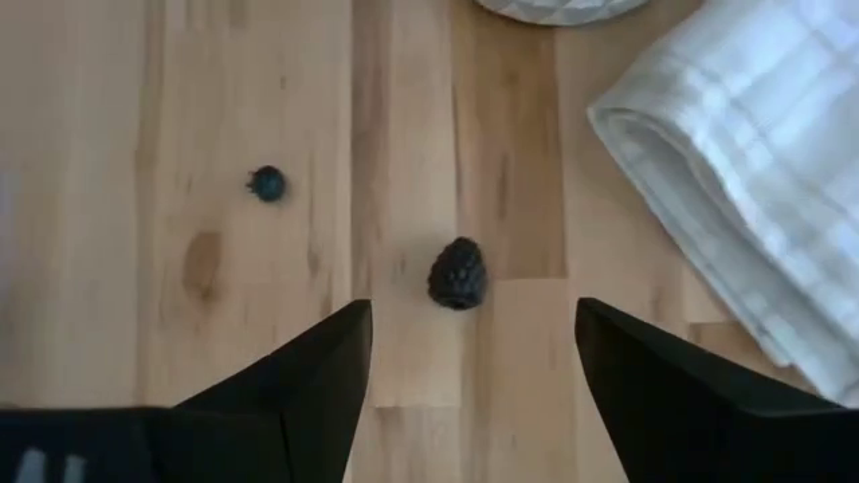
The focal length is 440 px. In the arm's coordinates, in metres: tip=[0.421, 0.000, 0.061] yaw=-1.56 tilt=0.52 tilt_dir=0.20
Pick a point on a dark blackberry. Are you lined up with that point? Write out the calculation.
Dark blackberry: pixel (458, 274)
Spot straight below the gripper: (483, 313)
Error right in the image ≈ -0.008 m
Error up in the image ≈ 0.014 m
Image right, in the arm's axes = (cos(yaw), sin(yaw)) = (cos(-1.56), sin(-1.56)) = (0.011, -1.000)
Image up, in the arm's axes = (-sin(yaw), cos(yaw)) = (1.000, 0.011)
Move = error right × image right + error up × image up = -0.008 × (0.011, -1.000) + 0.014 × (1.000, 0.011) = (0.014, 0.008) m
Goal = tip + move = (0.421, 0.000) + (0.014, 0.008) = (0.435, 0.008) m
Distance to move = √(0.014² + 0.008²) = 0.016 m
Lined up (within 0.02 m)? 0.016 < 0.02, so yes
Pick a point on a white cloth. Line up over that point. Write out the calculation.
White cloth: pixel (752, 160)
Spot straight below the gripper: (483, 313)
Error right in the image ≈ 0.093 m
Error up in the image ≈ 0.052 m
Image right, in the arm's axes = (cos(yaw), sin(yaw)) = (cos(-1.56), sin(-1.56)) = (0.011, -1.000)
Image up, in the arm's axes = (-sin(yaw), cos(yaw)) = (1.000, 0.011)
Move = error right × image right + error up × image up = 0.093 × (0.011, -1.000) + 0.052 × (1.000, 0.011) = (0.053, -0.092) m
Goal = tip + move = (0.421, 0.000) + (0.053, -0.092) = (0.474, -0.092) m
Distance to move = √(0.053² + (-0.092)²) = 0.106 m
Lined up to begin with (within 0.02 m)? 0.106 ≥ 0.02, so no
